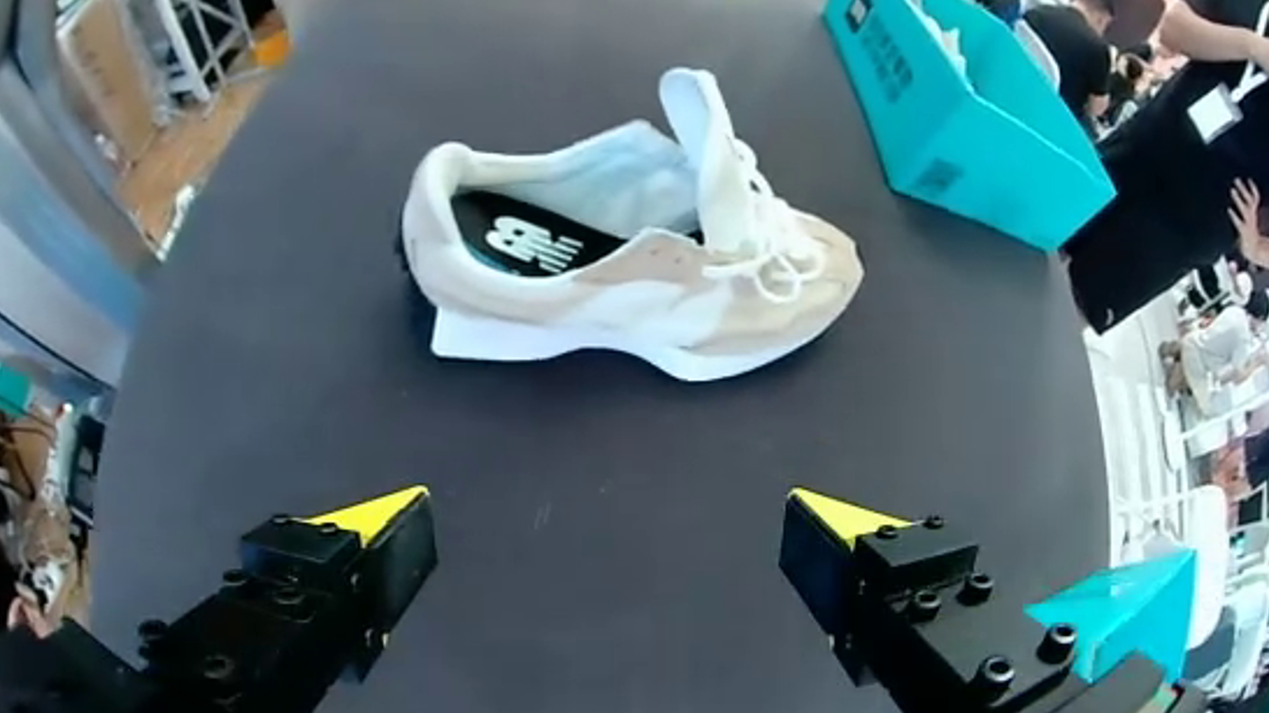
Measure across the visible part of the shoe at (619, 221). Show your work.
Actual size ≈ 14.2 cm
Edge pixels: (592, 138), (668, 372)
Size in the image = √((668 − 592)² + (372 − 138)²) = 246 px
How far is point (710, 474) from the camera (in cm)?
28.1
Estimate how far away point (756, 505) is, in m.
0.276
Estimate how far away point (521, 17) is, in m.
0.450
